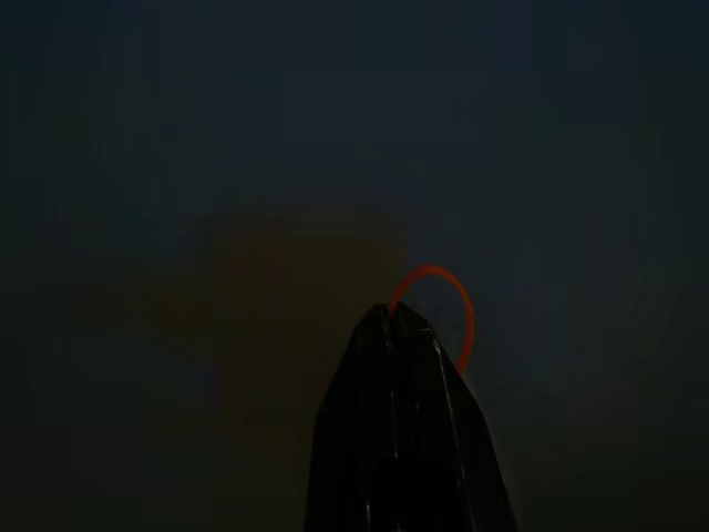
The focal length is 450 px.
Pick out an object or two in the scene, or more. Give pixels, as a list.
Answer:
- orange ring (444, 304)

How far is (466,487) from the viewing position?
6.3 cm

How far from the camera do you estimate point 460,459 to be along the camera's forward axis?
0.214ft

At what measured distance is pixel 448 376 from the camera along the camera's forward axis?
0.260ft
